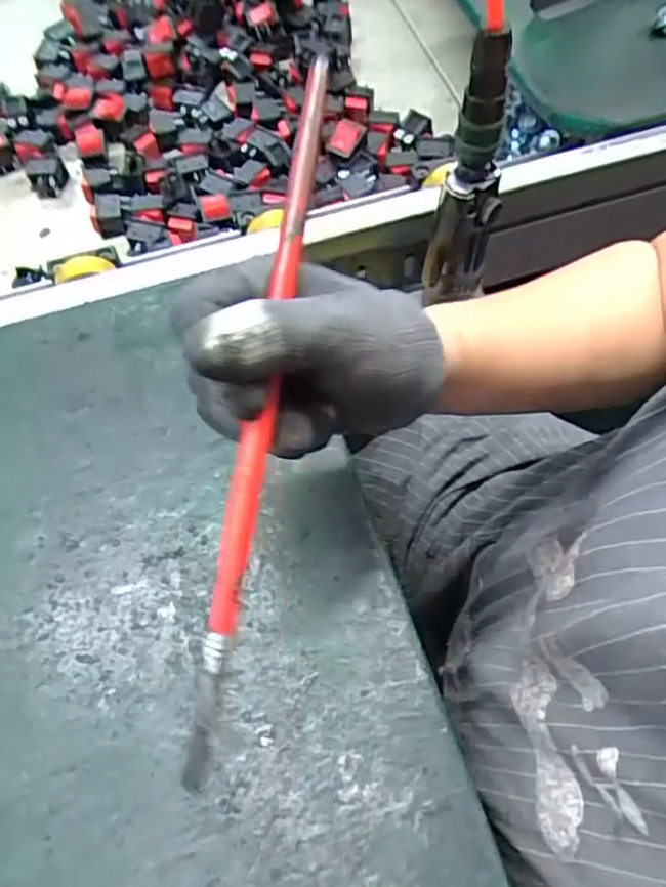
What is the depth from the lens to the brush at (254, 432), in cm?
24.6
